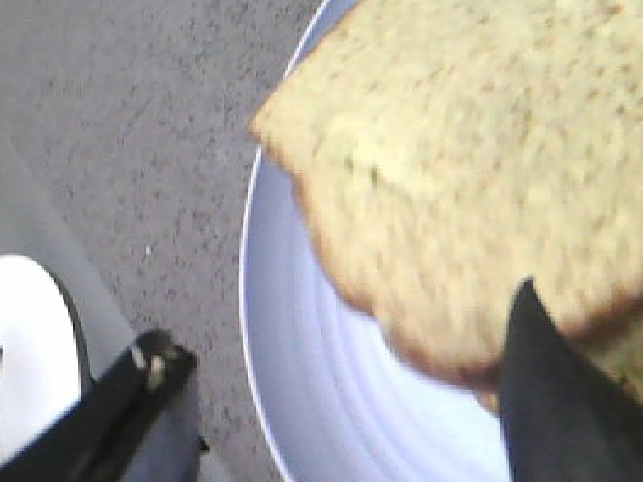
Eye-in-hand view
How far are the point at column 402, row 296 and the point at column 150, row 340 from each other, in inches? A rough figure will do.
4
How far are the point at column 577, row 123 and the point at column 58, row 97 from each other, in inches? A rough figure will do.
17
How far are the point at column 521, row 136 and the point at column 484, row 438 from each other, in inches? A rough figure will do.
4
